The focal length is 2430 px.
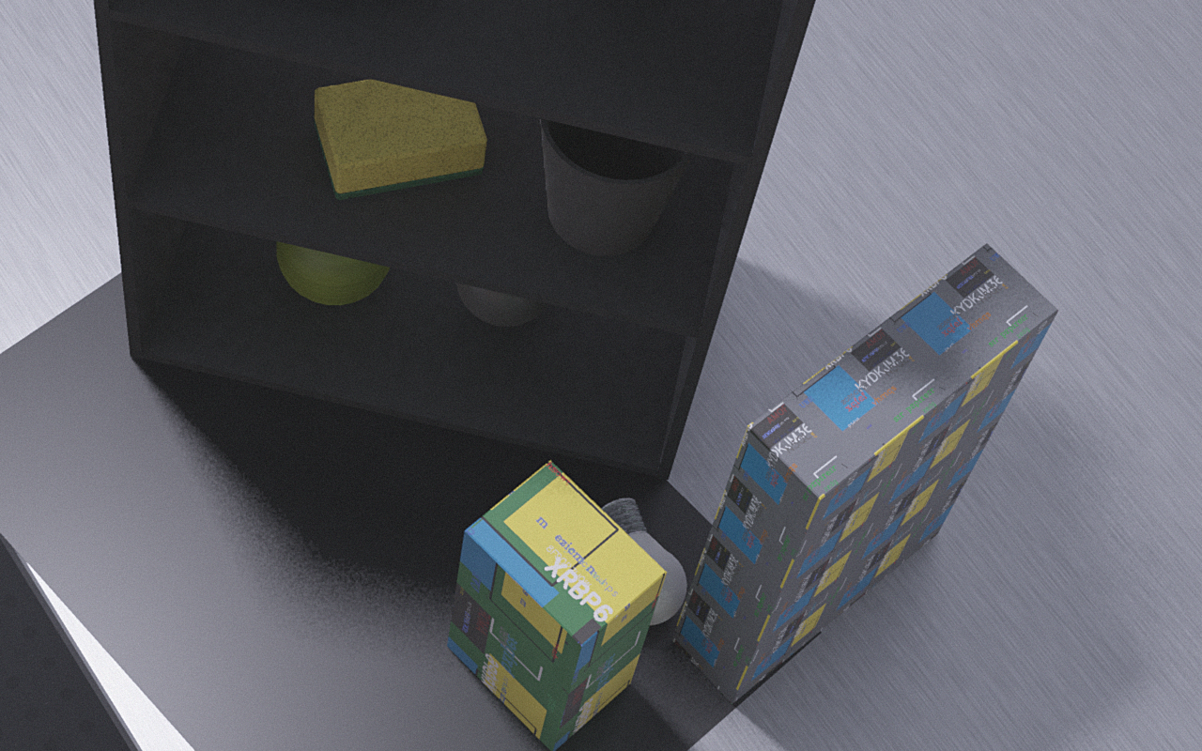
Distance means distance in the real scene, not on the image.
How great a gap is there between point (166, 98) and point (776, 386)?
1.459 feet

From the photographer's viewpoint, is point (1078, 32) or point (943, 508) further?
point (1078, 32)

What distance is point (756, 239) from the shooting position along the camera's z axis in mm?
1667

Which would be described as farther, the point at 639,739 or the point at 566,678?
the point at 639,739

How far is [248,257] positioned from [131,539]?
213 mm

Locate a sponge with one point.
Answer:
(394,137)

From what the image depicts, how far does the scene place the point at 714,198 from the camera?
1454 millimetres

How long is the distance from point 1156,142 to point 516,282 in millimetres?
575

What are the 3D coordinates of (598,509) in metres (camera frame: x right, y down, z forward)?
(-0.001, 0.075, 1.366)

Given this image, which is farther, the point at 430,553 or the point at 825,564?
the point at 430,553

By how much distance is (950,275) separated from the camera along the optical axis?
1.33 metres

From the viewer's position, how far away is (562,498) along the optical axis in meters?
1.37

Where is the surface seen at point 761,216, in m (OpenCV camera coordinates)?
(0.111, -0.110, 1.677)

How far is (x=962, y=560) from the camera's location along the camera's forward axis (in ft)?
5.13

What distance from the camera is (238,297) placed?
1587mm

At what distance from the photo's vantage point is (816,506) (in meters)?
1.26

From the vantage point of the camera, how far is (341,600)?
4.916 feet

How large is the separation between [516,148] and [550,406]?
0.20m
